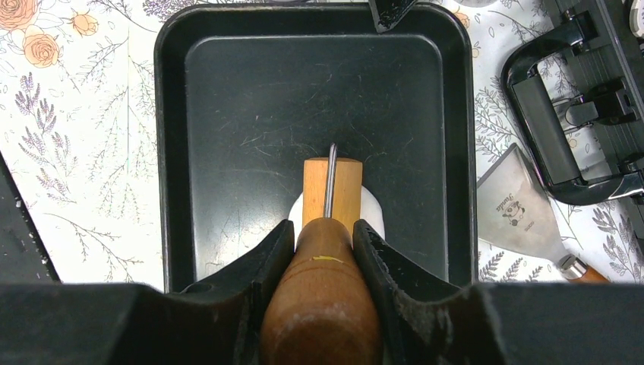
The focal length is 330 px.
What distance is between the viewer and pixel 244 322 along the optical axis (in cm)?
5.9

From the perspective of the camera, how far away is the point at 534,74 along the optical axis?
0.255m

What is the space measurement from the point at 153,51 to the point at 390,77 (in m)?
0.185

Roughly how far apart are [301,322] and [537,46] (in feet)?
0.919

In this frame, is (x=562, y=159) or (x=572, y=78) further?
(x=572, y=78)

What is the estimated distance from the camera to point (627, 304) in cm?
3.3

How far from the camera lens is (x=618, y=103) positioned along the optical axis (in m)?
0.232

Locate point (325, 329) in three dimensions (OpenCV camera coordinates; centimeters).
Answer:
(0.0, 3.1, 7.2)

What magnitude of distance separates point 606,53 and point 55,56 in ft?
1.379

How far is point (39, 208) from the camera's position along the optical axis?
260mm

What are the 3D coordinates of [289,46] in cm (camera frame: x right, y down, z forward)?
(-2.9, -11.4, 26.8)

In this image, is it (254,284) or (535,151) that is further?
(535,151)

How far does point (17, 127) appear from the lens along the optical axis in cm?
25.8

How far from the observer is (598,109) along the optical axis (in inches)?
9.80

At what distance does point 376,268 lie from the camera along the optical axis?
0.089 metres

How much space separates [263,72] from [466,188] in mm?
189

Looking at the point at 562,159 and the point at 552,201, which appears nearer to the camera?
the point at 562,159

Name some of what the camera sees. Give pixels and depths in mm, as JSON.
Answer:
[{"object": "metal scraper", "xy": [524, 204], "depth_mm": 278}, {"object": "wooden roller", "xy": [333, 182], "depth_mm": 206}, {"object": "black tray", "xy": [228, 114], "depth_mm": 266}]
